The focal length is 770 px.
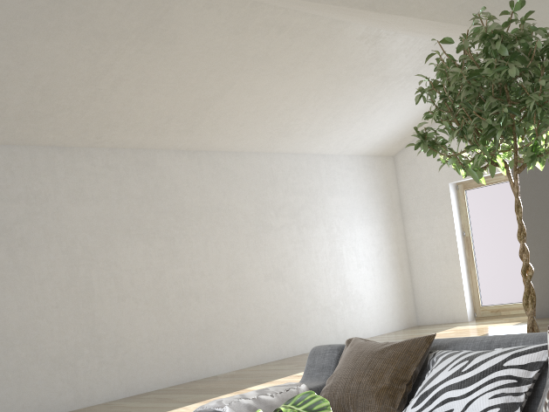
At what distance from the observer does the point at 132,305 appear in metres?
8.90

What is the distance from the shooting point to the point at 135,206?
9.17 meters

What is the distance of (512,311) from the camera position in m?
11.2

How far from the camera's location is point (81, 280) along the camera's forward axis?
28.1ft

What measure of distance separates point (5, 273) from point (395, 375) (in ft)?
19.7

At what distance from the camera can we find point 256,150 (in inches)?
413

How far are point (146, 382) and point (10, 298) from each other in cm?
176

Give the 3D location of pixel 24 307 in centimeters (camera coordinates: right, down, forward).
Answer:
(-248, 103, 811)

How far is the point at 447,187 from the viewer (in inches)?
463

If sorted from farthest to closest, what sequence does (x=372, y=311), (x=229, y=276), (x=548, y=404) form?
(x=372, y=311) → (x=229, y=276) → (x=548, y=404)

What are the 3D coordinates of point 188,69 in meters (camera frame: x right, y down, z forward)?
(-0.85, -1.38, 8.28)

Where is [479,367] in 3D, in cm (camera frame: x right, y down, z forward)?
(71, 56, 260)

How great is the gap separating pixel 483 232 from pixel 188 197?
4.61 m

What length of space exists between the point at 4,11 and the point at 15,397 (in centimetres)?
364

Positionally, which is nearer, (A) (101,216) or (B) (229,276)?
(A) (101,216)

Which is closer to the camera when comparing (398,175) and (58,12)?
(58,12)

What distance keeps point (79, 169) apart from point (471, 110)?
643 centimetres

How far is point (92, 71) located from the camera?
305 inches

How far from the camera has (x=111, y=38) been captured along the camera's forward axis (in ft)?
24.4

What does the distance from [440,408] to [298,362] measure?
6.96 m

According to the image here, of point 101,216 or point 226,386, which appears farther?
point 101,216

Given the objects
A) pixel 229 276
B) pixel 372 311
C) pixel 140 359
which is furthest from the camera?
pixel 372 311

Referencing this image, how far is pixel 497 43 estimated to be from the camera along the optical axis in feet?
9.55
